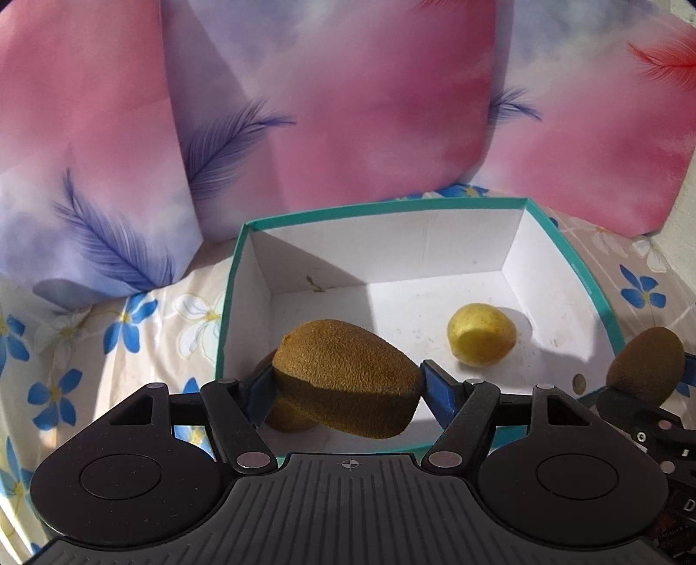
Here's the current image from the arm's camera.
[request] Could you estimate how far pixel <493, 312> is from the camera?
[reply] 10.3 inches
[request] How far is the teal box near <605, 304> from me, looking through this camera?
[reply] 7.7 inches
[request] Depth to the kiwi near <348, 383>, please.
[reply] 4.6 inches
